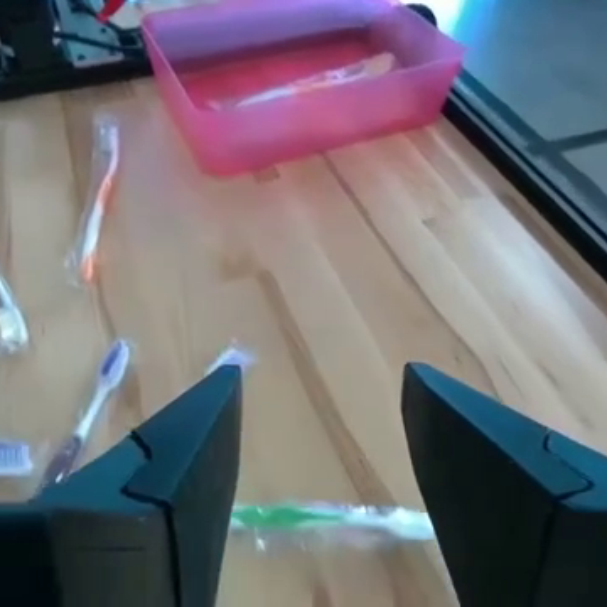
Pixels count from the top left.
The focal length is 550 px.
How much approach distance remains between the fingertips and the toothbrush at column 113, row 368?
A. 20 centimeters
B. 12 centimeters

A.

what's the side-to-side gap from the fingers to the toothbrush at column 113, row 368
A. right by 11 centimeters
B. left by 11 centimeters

B.

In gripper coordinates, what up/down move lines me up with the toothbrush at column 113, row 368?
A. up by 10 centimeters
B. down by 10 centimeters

B.

